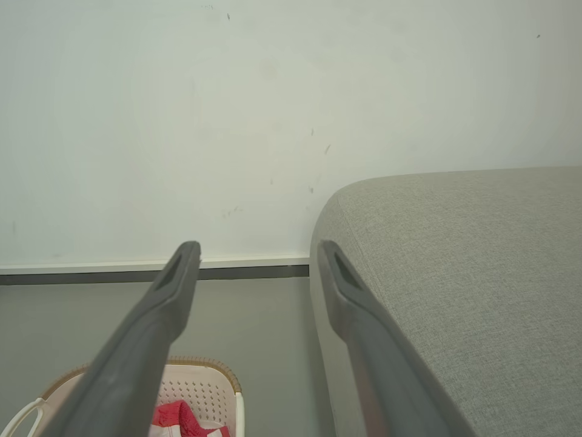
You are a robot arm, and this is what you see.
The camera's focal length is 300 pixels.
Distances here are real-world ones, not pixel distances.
Q: Length of the straight line joining pixel (x=449, y=145) and pixel (x=195, y=409)? Round it. Tell me briefly.
A: About 71 cm.
Q: Give me the range from the camera to pixel (x=195, y=409). Round it. Tell me briefly.
A: Estimated at 46 cm.
Q: does pixel (x=449, y=145) sit closer to the lens than pixel (x=156, y=304) does
Yes or no?
A: No.
Q: Pixel (x=330, y=20) and pixel (x=344, y=138): which of them is farther from the lens? Answer in a sentence.
A: Pixel (x=344, y=138), it's more distant.
Q: Give the depth of pixel (x=388, y=59) relative to the camera. Round it. Answer in a sentence.
A: Its depth is about 57 cm.
